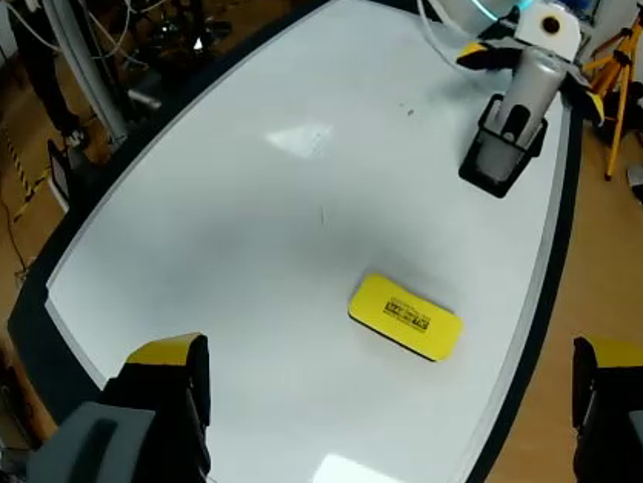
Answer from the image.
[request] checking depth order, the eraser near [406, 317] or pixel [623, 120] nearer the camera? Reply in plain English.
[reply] That would be the eraser near [406, 317].
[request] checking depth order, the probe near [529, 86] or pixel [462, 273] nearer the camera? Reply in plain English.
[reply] That would be the probe near [529, 86].
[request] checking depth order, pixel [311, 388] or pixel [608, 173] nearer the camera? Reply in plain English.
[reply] That would be pixel [311, 388].
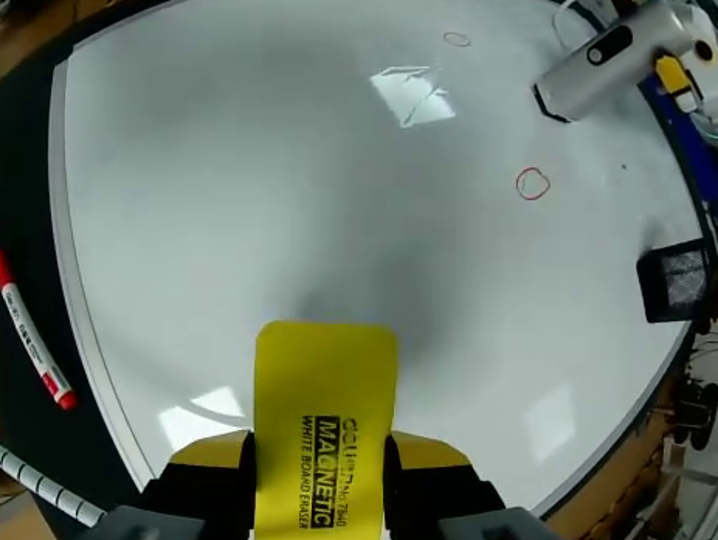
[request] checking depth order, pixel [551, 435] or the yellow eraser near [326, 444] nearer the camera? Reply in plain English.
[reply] That would be the yellow eraser near [326, 444].
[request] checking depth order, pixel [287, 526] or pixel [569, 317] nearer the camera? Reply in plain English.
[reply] That would be pixel [287, 526].
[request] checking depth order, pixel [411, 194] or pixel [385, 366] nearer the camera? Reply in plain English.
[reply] That would be pixel [385, 366].
